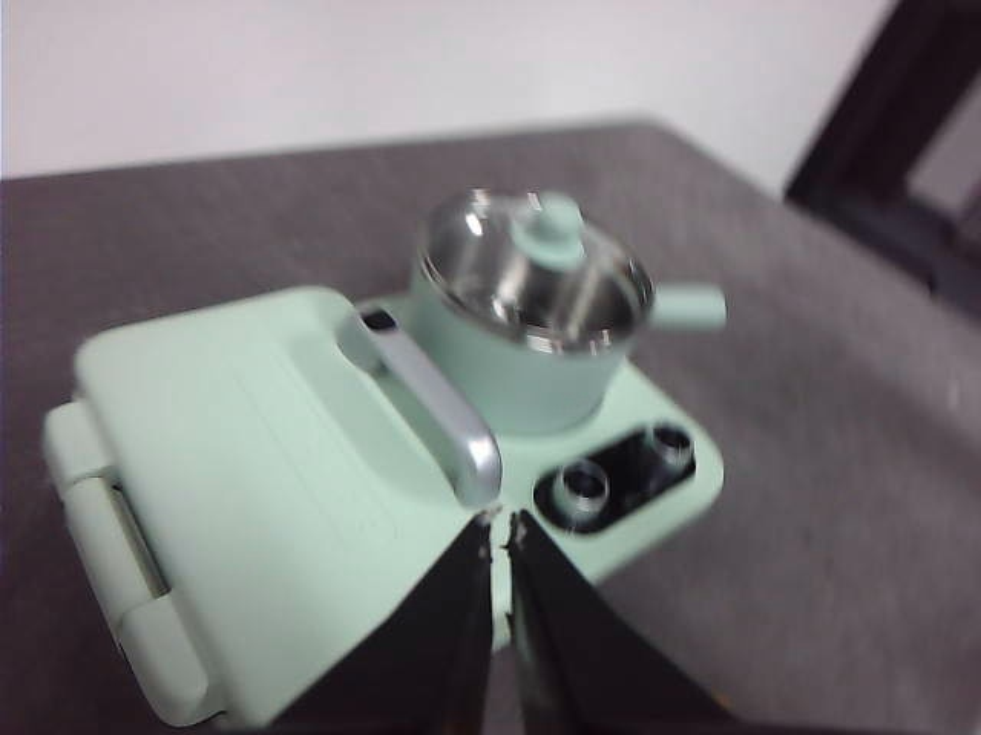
**To drag the griddle cover at (253, 458) across to the straight side handle at (681, 305), does it go up or down in the image?**
up

**Toward which side of the photo does the griddle cover at (253, 458) have to be moved to sit in line with the gripper?**
right

**Which side should the gripper move toward to decrease its distance from the small steamer at (528, 360)?**
right

**Imagine someone sliding the griddle cover at (253, 458) over to the straight side handle at (681, 305). Right or left, in the image?**
right

**Would 63 cm of travel straight ahead put the fingertips further forward than the small steamer at (528, 360)?**
yes

